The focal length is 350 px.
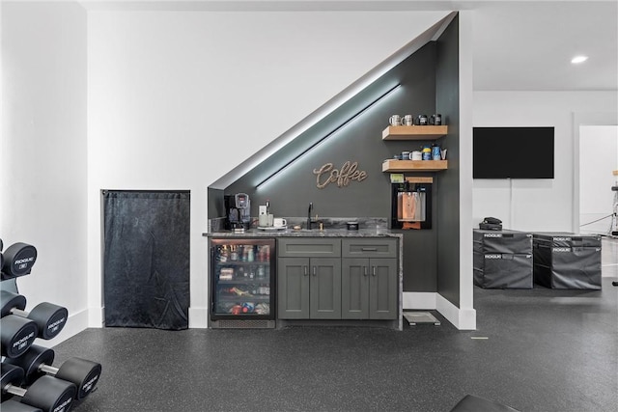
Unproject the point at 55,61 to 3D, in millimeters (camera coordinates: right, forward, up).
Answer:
(-2347, 3270, 1341)

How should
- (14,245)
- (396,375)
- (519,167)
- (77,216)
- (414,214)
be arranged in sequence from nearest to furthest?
(14,245) → (396,375) → (77,216) → (414,214) → (519,167)

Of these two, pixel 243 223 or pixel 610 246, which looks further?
pixel 610 246

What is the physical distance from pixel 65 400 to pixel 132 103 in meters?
2.78

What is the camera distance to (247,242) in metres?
3.61

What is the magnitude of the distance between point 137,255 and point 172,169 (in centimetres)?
95

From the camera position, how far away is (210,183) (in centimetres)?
369

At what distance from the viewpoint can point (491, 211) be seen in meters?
5.88

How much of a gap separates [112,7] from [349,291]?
3762 millimetres

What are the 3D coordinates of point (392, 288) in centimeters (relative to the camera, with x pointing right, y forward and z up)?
(84, 357, -83)

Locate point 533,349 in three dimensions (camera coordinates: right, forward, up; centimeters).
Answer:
(196, 309, -126)

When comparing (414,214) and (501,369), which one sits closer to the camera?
(501,369)

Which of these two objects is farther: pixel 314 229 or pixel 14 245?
pixel 314 229

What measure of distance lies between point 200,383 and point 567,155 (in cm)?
650

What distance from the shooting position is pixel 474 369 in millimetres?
2736

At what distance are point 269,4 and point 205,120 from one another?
4.42ft

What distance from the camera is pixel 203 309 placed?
3.64 meters

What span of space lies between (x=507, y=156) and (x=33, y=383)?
6.42 metres

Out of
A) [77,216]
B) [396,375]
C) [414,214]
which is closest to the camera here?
[396,375]

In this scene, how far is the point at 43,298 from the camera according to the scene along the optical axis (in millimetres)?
3119

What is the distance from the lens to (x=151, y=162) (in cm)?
369

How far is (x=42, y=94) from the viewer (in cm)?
313

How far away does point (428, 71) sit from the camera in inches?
170
